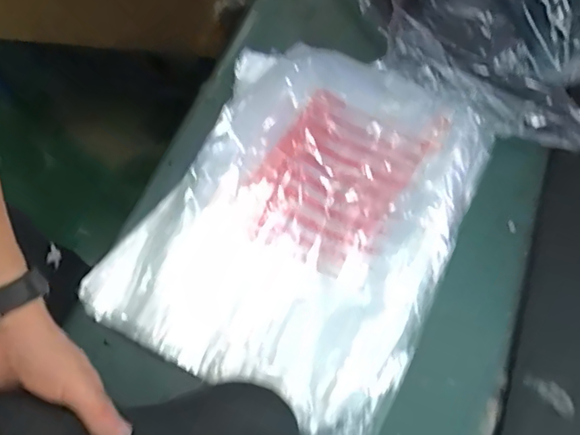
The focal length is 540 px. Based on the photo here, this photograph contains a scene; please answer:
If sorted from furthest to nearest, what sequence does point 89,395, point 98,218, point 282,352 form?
point 98,218 > point 282,352 > point 89,395

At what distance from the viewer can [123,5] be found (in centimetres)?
115.9

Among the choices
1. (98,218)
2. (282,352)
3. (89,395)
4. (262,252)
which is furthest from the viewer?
(98,218)

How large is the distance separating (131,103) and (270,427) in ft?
4.56

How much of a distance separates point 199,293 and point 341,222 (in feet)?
0.58

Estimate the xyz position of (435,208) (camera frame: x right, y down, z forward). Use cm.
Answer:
(16.5, -1.0, 60.6)

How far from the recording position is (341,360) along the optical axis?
20.73 inches

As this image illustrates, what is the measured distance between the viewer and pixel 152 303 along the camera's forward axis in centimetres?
57.5

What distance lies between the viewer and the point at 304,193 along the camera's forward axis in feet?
2.08

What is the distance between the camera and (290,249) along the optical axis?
599mm

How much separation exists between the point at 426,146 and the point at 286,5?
35.3 centimetres

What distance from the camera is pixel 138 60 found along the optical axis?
167.3cm

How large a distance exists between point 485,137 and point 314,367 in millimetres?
356

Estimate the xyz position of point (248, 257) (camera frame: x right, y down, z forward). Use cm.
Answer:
(-4.5, 4.5, 59.0)

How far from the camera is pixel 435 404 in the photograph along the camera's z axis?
0.52 meters

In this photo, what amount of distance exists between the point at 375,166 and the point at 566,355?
346mm

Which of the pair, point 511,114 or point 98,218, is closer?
point 511,114

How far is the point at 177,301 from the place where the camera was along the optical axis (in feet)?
1.89

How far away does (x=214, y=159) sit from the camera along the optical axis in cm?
61.8

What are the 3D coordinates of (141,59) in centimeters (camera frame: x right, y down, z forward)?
(-44.9, -47.6, 166.7)

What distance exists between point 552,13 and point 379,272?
39.1cm

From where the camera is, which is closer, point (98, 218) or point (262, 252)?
point (262, 252)

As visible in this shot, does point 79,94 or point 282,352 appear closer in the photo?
point 282,352
